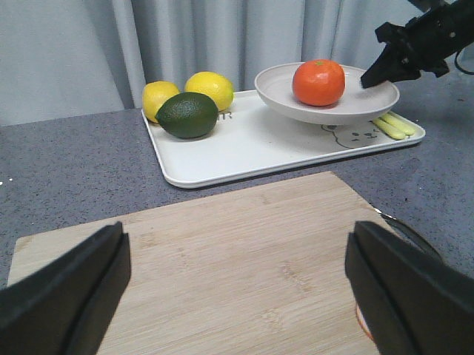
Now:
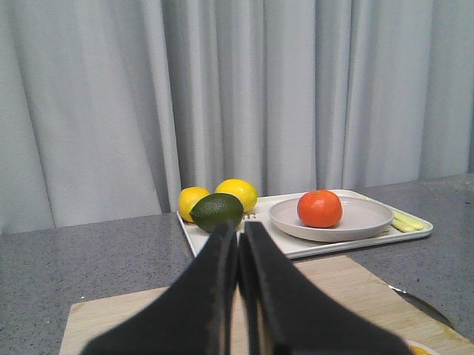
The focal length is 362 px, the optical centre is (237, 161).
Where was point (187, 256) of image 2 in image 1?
[154, 167]
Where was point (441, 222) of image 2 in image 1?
[433, 126]
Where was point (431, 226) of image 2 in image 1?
[423, 133]
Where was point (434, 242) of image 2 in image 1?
[424, 150]
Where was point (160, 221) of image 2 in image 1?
[122, 120]
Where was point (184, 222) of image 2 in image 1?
[150, 124]
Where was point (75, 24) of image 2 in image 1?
out of view
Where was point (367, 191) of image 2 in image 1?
hidden
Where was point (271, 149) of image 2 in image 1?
[251, 32]
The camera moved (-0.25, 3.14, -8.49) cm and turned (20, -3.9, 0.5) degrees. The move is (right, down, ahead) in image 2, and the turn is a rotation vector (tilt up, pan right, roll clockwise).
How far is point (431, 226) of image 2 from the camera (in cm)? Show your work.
In image 1: (423, 133)
Lens distortion: small
Without the rotation = (423, 133) rotated by (-20, 3.9, -0.5) degrees = (463, 262)
Shift in y = 262 − 226 = 36 px
Pixels from centre = 262 − 161 = 101 px
Depth = (focal length × move down − pixels from centre × move ahead) ÷ shift = (362 × 3.14 − 101 × (-8.49)) ÷ 36 = (1136.68 − (-857.49)) ÷ 36 = 1994.17 ÷ 36 = 55.4 cm
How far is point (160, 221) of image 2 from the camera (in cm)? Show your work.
In image 1: (122, 120)
Lens distortion: small
Without the rotation = (122, 120) rotated by (-20, 3.9, -0.5) degrees = (147, 249)
Shift in y = 249 − 221 = 28 px
Pixels from centre = 249 − 161 = 88 px
Depth = (focal length × move down − pixels from centre × move ahead) ÷ shift = (362 × 3.14 − 88 × (-8.49)) ÷ 28 = (1136.68 − (-747.12)) ÷ 28 = 1883.8 ÷ 28 = 67.3 cm
